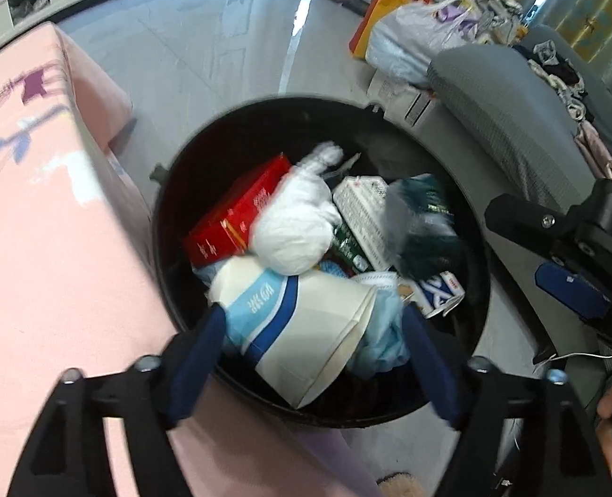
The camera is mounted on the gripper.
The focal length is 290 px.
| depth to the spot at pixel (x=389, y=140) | 22 cm |
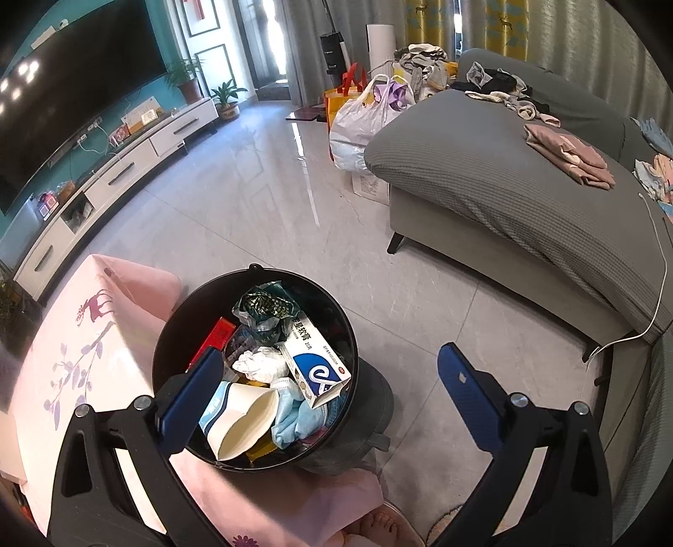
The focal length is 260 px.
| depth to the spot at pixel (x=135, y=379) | 23 cm |
